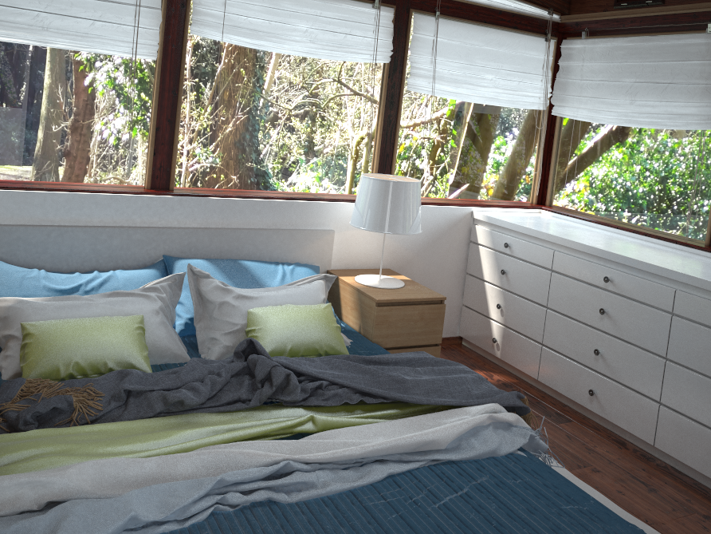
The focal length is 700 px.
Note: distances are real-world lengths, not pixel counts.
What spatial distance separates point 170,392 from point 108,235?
4.19 ft

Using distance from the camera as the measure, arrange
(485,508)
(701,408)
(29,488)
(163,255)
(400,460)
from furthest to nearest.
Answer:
(163,255)
(701,408)
(400,460)
(485,508)
(29,488)

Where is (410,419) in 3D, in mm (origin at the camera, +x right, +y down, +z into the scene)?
(201, 539, 2631)

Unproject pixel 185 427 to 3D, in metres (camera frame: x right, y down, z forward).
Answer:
(-0.55, 0.51, 2.37)

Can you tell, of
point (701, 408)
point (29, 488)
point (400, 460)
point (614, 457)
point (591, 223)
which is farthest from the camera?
point (591, 223)

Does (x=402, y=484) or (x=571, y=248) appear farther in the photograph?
(x=571, y=248)

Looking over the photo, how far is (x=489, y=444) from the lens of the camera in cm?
255

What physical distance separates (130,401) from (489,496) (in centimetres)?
121

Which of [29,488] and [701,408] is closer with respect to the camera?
[29,488]

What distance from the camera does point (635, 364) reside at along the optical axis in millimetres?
3444

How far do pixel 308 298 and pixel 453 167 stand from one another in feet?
5.30

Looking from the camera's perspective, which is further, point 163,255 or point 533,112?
point 533,112

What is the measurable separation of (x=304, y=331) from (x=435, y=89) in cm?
191

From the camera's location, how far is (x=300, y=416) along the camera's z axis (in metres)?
2.57

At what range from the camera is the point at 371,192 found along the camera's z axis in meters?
3.69

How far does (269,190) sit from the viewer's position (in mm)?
3981

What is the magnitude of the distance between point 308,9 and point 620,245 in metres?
2.16

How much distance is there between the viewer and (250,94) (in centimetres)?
378

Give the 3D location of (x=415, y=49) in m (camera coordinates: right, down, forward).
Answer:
(0.37, -1.34, 4.16)

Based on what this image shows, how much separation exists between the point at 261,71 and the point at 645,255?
2.25m

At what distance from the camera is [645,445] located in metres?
3.46

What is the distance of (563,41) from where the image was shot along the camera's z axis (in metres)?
4.59

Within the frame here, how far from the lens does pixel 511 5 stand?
4.40 m
